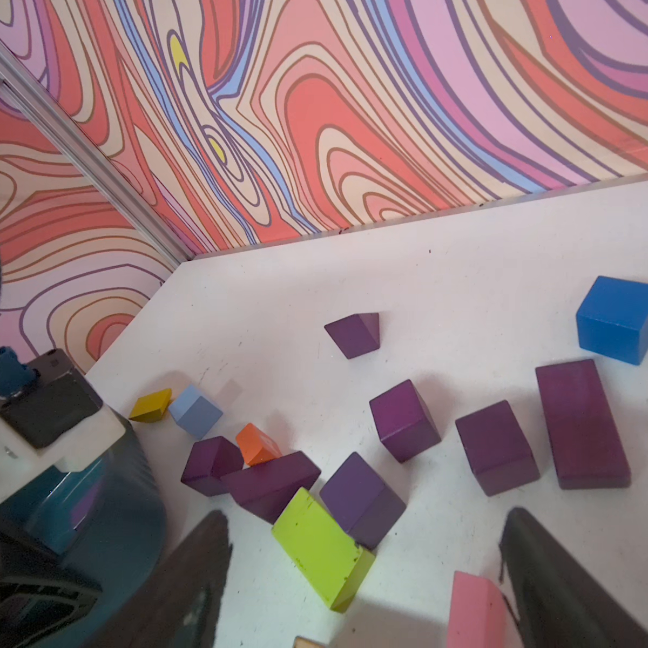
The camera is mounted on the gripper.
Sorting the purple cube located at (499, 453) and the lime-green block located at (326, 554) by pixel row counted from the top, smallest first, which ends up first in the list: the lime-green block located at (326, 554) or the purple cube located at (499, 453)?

the purple cube

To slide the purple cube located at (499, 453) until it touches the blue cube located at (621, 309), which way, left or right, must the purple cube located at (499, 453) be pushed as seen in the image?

right

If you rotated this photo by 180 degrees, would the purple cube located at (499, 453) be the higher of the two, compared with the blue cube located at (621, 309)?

yes

